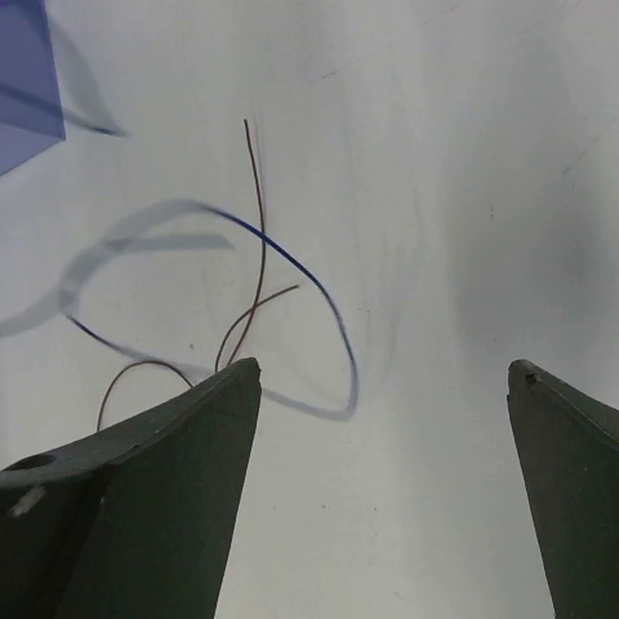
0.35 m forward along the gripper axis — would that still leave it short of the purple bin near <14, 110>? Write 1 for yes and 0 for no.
0
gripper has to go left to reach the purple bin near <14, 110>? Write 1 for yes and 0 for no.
1
